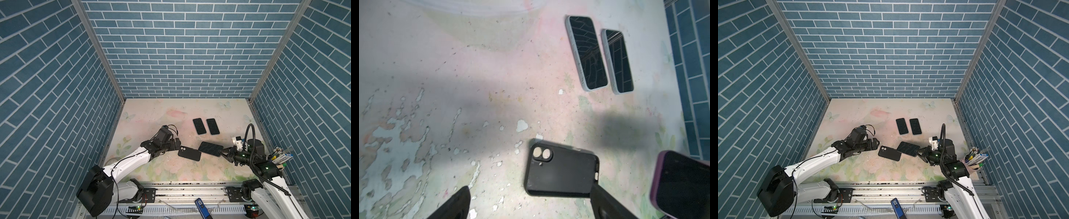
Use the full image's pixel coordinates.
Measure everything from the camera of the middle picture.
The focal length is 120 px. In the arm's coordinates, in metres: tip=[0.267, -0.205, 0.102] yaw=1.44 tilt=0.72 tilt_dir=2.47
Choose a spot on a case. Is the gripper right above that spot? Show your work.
Case: pixel (562, 170)
Spot straight below the gripper: (501, 166)
Gap right in the image ~ 0.106 m
Gap up in the image ~ -0.017 m
Image right, in the arm's axes = (cos(yaw), sin(yaw)) = (cos(1.44), sin(1.44)) = (0.130, 0.991)
Image up, in the arm's axes = (-sin(yaw), cos(yaw)) = (-0.991, 0.130)
Move = gap right * image right + gap up * image up = 0.106 * (0.130, 0.991) + (-0.017) * (-0.991, 0.130) = (0.031, 0.103) m
Goal = tip + move = (0.267, -0.205) + (0.031, 0.103) = (0.298, -0.102) m
Length of the move = sqrt(0.031**2 + 0.103**2) = 0.108 m
Lined up (within 0.02 m)? 0.108 >= 0.02, so no
